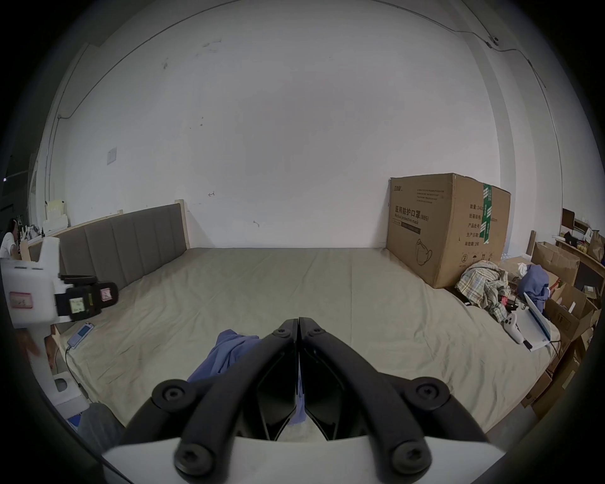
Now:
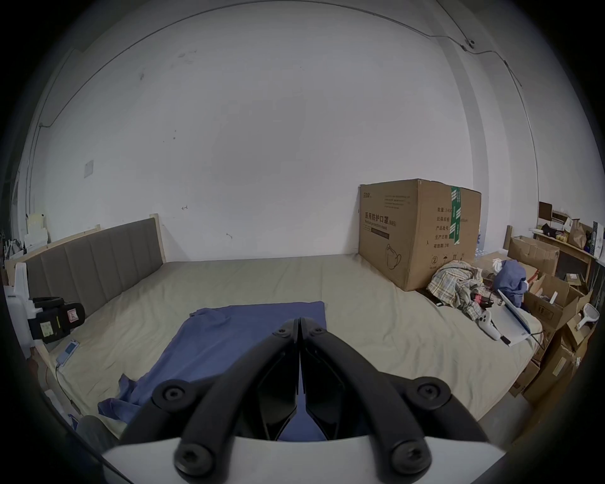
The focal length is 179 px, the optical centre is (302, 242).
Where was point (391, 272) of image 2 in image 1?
[421, 268]
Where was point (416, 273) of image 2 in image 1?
[446, 270]
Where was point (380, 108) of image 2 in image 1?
[410, 101]
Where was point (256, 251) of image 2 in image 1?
[283, 241]
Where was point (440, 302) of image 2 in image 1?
[468, 301]
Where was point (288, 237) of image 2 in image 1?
[316, 227]
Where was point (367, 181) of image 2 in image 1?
[398, 175]
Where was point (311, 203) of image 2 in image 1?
[341, 194]
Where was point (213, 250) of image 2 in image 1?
[239, 237]
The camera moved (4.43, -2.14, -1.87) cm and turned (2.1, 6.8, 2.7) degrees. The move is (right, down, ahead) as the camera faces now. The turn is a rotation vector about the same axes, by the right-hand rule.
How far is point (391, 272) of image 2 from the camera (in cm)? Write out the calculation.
Match in image 1: (421, 268)
Lens distortion: too large to triangulate
Estimated depth ≈ 84.2 cm
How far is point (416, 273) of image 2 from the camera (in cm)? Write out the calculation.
Match in image 1: (446, 270)
Lens distortion: too large to triangulate
Estimated depth ≈ 70.1 cm
